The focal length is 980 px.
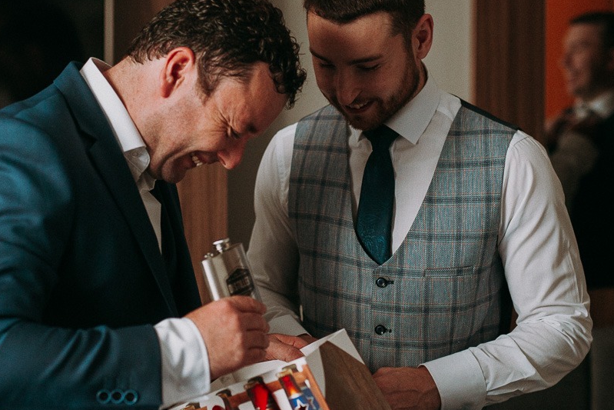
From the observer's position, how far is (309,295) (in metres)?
1.63

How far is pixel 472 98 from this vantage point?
9.40 feet

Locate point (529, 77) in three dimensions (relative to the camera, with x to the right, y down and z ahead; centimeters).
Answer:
(66, -38, 294)

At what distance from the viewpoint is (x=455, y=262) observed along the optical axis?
1502mm

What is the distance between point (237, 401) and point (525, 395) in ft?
5.89

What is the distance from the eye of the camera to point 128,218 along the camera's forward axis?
112 cm

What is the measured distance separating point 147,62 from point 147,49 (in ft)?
0.05

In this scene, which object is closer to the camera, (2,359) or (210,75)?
(2,359)

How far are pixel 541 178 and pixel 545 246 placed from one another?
0.34 feet

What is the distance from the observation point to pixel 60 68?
221 cm

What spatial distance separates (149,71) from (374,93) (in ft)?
1.44

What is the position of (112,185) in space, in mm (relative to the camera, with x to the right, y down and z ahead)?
(-223, -23, 1114)

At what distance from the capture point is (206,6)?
1.14m

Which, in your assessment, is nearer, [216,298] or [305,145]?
[216,298]

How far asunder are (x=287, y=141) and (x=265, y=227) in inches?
6.1

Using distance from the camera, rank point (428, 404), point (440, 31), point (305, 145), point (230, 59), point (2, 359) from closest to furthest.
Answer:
1. point (2, 359)
2. point (230, 59)
3. point (428, 404)
4. point (305, 145)
5. point (440, 31)

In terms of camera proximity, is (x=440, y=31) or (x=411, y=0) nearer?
(x=411, y=0)

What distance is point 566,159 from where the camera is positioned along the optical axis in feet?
9.70

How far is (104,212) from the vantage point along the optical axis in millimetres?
1101

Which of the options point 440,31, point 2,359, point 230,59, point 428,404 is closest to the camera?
point 2,359

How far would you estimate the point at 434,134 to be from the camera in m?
1.56

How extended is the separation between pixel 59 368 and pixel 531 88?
2.25m

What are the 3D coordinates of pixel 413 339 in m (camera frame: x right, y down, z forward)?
(0.16, 0.20, 1.51)
